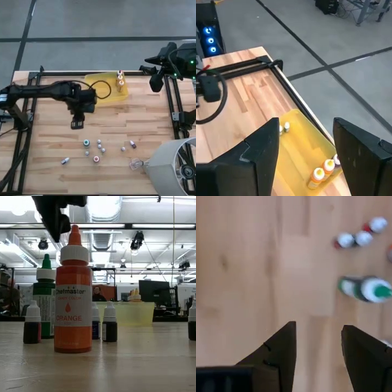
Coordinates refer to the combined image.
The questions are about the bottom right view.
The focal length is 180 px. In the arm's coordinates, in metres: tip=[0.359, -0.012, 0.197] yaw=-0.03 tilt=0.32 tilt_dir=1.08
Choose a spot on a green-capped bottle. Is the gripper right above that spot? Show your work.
Green-capped bottle: pixel (367, 289)
Going straight down, the gripper lands at: (294, 304)
Offset right in the image ≈ 0.079 m
Offset up in the image ≈ 0.024 m
Image right, in the arm's axes = (cos(yaw), sin(yaw)) = (cos(-0.03), sin(-0.03)) = (1.000, -0.030)
Image up, in the arm's axes = (-sin(yaw), cos(yaw)) = (0.030, 1.000)
Move = offset right × image right + offset up × image up = 0.079 × (1.000, -0.030) + 0.024 × (0.030, 1.000) = (0.080, 0.022) m
Goal = tip + move = (0.359, -0.012) + (0.080, 0.022) = (0.439, 0.010) m
Length of the move = √(0.080² + 0.022²) = 0.083 m
Lined up (within 0.02 m)? 0.083 ≥ 0.02, so no
